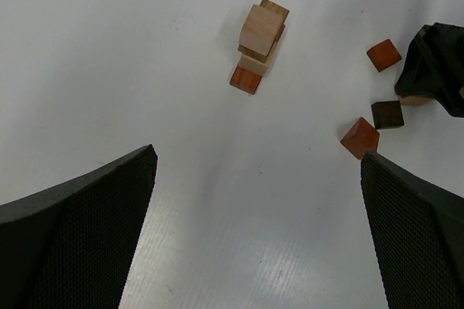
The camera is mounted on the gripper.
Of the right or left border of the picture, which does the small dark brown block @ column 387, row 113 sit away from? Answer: left
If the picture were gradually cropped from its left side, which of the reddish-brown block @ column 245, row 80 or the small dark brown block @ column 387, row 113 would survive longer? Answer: the small dark brown block
